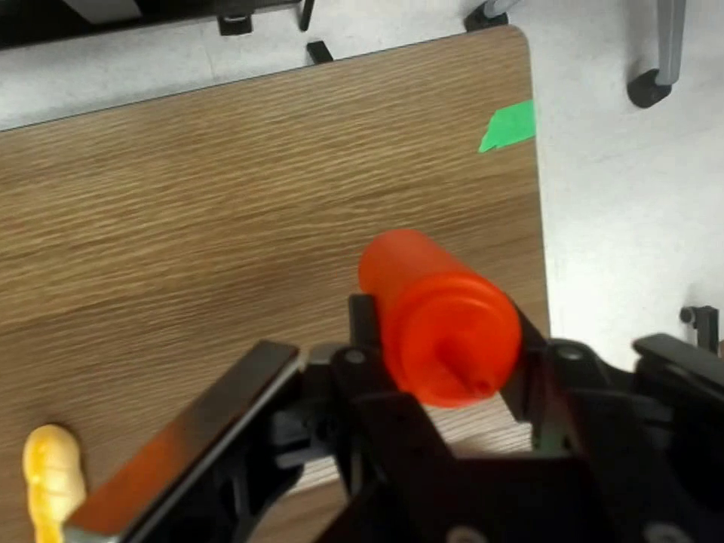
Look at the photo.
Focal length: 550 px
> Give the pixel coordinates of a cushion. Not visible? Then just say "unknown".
unknown
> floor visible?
Yep.
